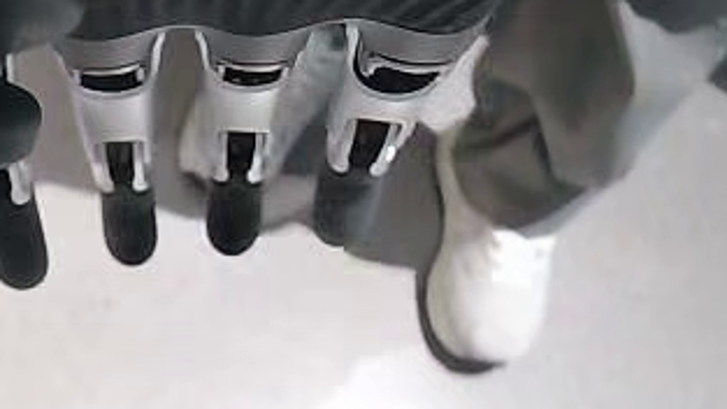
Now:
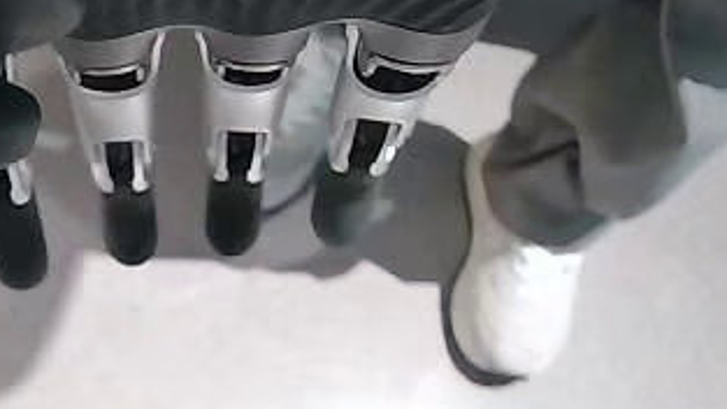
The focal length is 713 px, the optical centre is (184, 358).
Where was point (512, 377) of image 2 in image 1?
[489, 365]
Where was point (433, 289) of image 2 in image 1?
[409, 277]
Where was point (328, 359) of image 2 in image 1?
[306, 351]
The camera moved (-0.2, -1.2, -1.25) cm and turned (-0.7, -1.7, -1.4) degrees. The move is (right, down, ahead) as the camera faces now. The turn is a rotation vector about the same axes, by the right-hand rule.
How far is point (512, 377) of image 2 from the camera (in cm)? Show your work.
Same point in image 1: (489, 365)
Lens distortion: small
Without the rotation = (489, 365) rotated by (0.7, 1.7, 1.4) degrees = (514, 364)
Disparity in y = 364 - 377 = -13 px
Pixels from centre = 364 - 358 = 6 px
Depth = (focal length × move down - pixels from centre × move ahead) / disparity = (713 × (-1.2) - 6 × (-1.25)) / (-13) = (-855.6 - (-7.5)) / (-13) = -848.1 / (-13) = 65.2 cm
